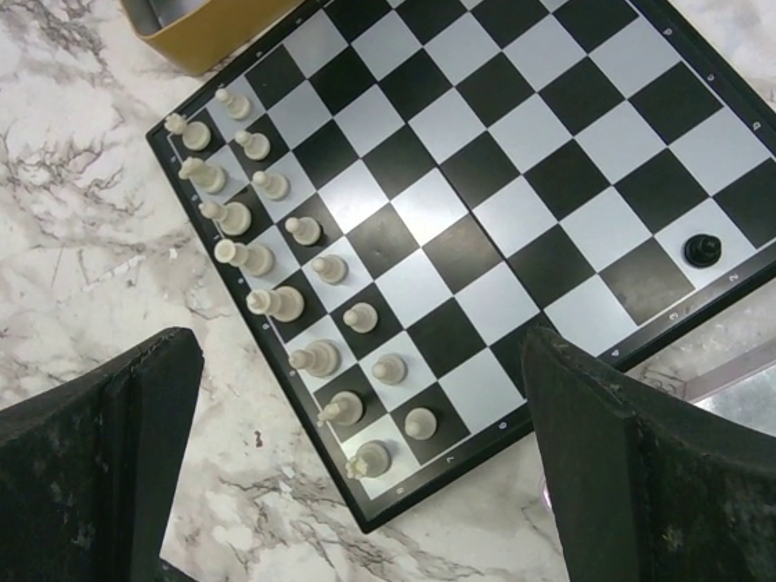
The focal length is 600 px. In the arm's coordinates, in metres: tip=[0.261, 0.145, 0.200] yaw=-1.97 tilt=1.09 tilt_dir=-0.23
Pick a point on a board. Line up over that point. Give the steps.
Board: pixel (516, 129)
Spot straight below the gripper: (472, 361)
Offset right in the image ≈ 0.028 m
Offset up in the image ≈ 0.121 m
Image right, in the arm's axes = (cos(yaw), sin(yaw)) = (cos(-1.97), sin(-1.97)) = (-0.389, -0.921)
Image up, in the arm's axes = (-sin(yaw), cos(yaw)) = (0.921, -0.389)
Move = offset right · image right + offset up · image up = 0.028 · (-0.389, -0.921) + 0.121 · (0.921, -0.389) = (0.101, -0.073) m
New position = tip + move = (0.261, 0.145) + (0.101, -0.073) = (0.362, 0.072) m
Length of the move = √(0.101² + (-0.073)²) = 0.125 m
Lined up before the move (within 0.02 m)? 0.125 ≥ 0.02, so no
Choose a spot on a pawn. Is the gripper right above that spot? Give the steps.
Pawn: pixel (361, 318)
Spot straight below the gripper: (472, 361)
Offset right in the image ≈ -0.054 m
Offset up in the image ≈ 0.022 m
Image right, in the arm's axes = (cos(yaw), sin(yaw)) = (cos(-1.97), sin(-1.97)) = (-0.389, -0.921)
Image up, in the arm's axes = (-sin(yaw), cos(yaw)) = (0.921, -0.389)
Move = offset right · image right + offset up · image up = -0.054 · (-0.389, -0.921) + 0.022 · (0.921, -0.389) = (0.041, 0.041) m
New position = tip + move = (0.261, 0.145) + (0.041, 0.041) = (0.302, 0.186) m
Length of the move = √(0.041² + 0.041²) = 0.058 m
Lined up (within 0.02 m)? 0.058 ≥ 0.02, so no
